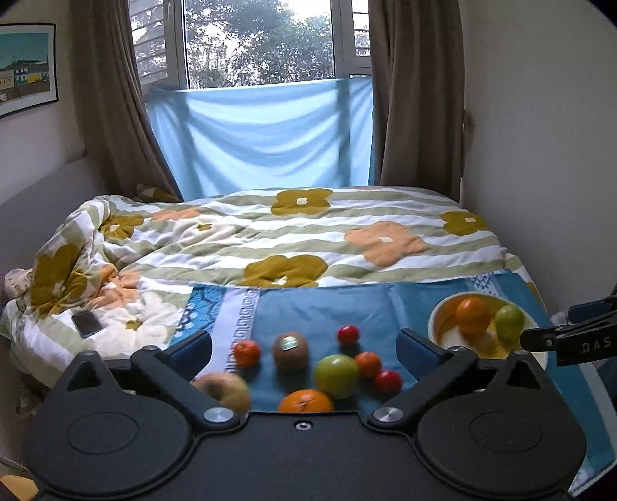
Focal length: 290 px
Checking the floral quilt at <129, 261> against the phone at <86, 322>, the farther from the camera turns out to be the floral quilt.
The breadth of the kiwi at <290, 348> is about 4.6 cm.
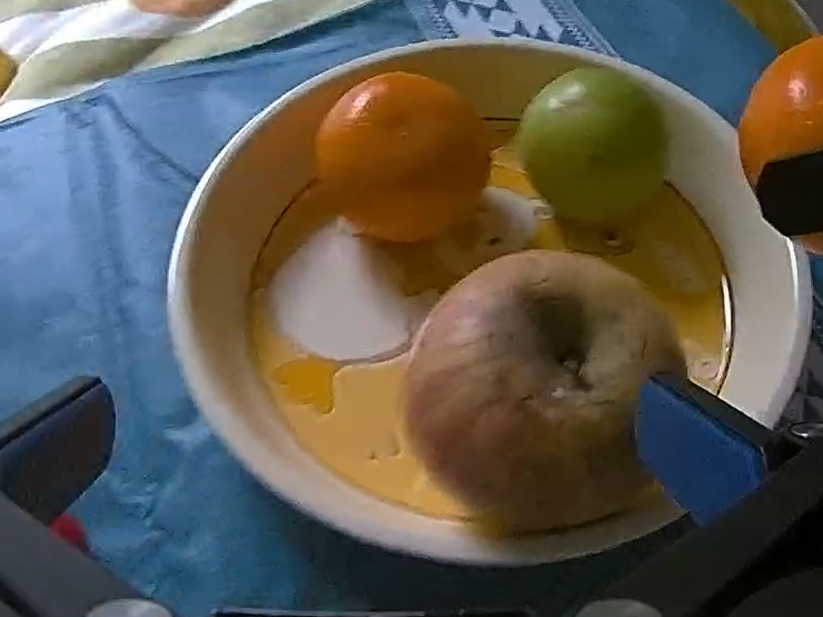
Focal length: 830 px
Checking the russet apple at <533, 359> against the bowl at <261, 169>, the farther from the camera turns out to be the bowl.
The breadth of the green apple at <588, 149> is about 5.0 cm.
